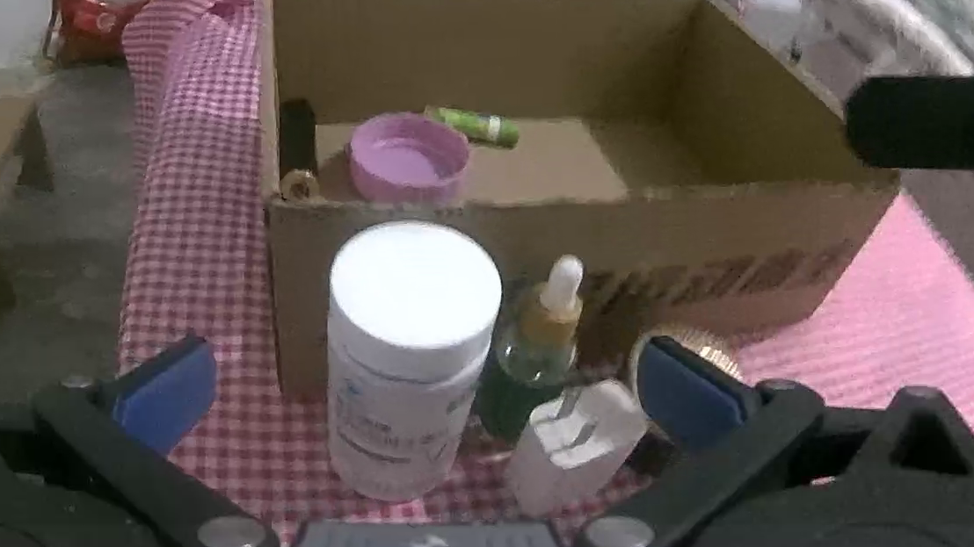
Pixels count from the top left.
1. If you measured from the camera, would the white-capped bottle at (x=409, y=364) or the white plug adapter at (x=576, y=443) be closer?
Going with the white-capped bottle.
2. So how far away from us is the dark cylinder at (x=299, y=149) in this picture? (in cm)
Looks like 37.6 cm.
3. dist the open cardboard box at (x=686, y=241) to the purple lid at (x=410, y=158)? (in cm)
I'd say 18.7 cm.
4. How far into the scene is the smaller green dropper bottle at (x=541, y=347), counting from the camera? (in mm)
I'd estimate 229 mm.
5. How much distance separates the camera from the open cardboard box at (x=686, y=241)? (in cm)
Approximately 25.1 cm.
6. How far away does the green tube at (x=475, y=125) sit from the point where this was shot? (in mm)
Depth: 418 mm.
